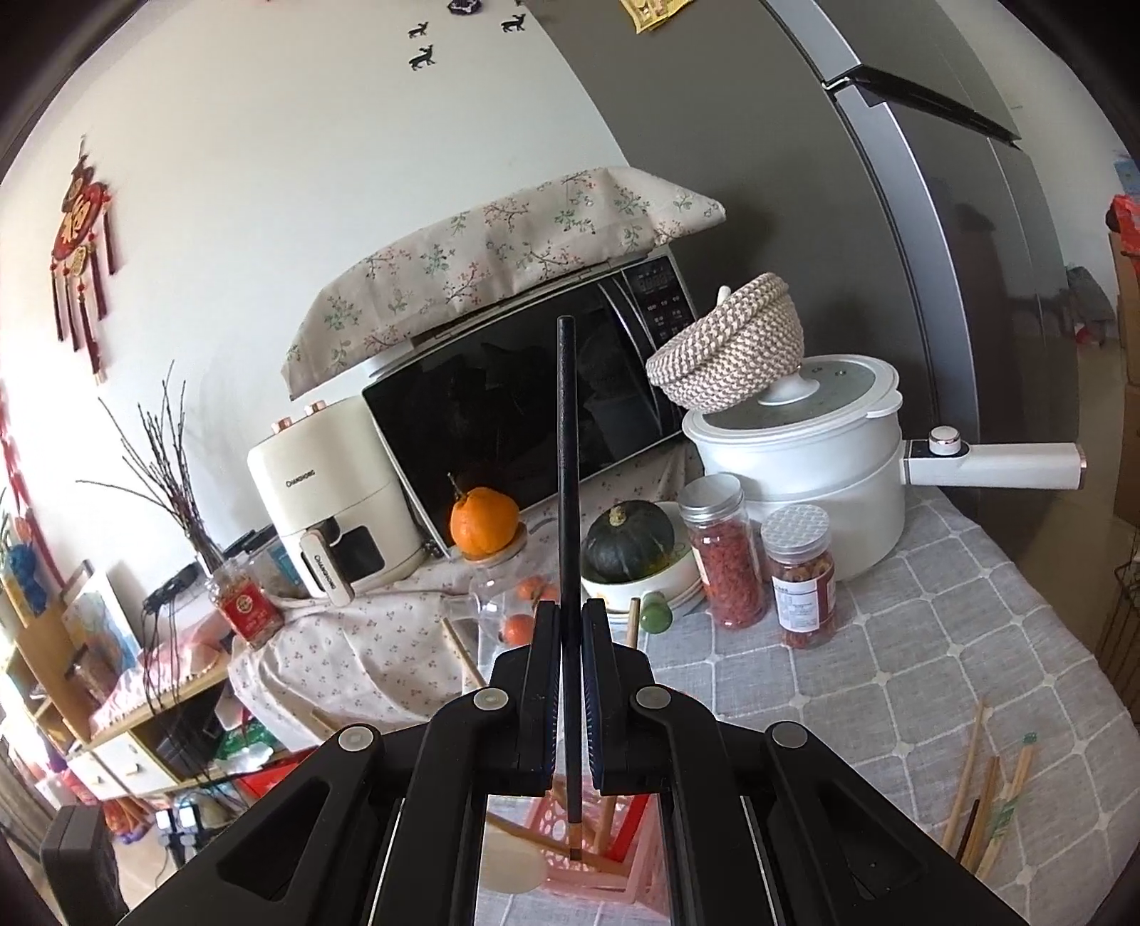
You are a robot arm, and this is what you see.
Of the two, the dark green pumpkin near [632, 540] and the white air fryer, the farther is the white air fryer.
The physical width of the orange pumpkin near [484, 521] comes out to 7.4 centimetres.
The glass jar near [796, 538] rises 11.5 centimetres from the table.
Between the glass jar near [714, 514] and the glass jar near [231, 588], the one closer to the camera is the glass jar near [714, 514].
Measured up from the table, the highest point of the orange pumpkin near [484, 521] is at 19.3 centimetres.
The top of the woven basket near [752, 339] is 27.7 centimetres above the table.
